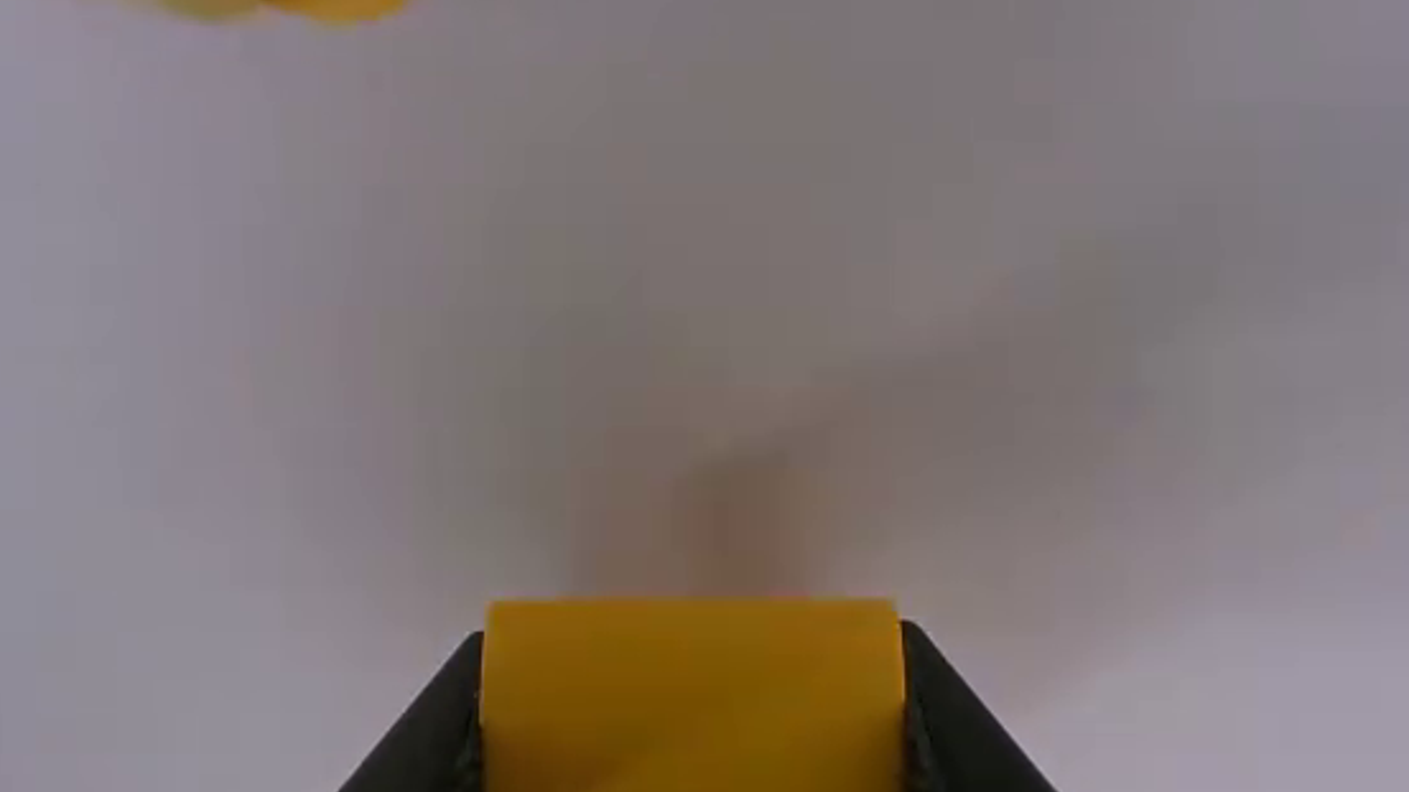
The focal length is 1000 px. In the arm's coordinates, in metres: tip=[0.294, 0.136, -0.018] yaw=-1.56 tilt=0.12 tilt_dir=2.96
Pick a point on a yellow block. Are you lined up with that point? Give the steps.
Yellow block: pixel (694, 739)
Spot straight below the gripper: (702, 530)
Offset right in the picture ≈ 0.000 m
Offset up in the picture ≈ 0.015 m (as if seen from straight overhead; perspective puts the point's pixel below the landing spot)
Picture right, in the arm's axes = (cos(yaw), sin(yaw)) = (cos(-1.56), sin(-1.56)) = (0.011, -1.000)
Picture up, in the arm's axes = (-sin(yaw), cos(yaw)) = (1.000, 0.011)
Move = offset right × picture right + offset up × picture up = 0.000 × (0.011, -1.000) + 0.015 × (1.000, 0.011) = (0.015, 0.000) m
Goal = tip + move = (0.294, 0.136) + (0.015, 0.000) = (0.309, 0.136) m
Length of the move = √(0.015² + 0.000²) = 0.015 m
Lined up (within 0.02 m)? 0.015 < 0.02, so yes
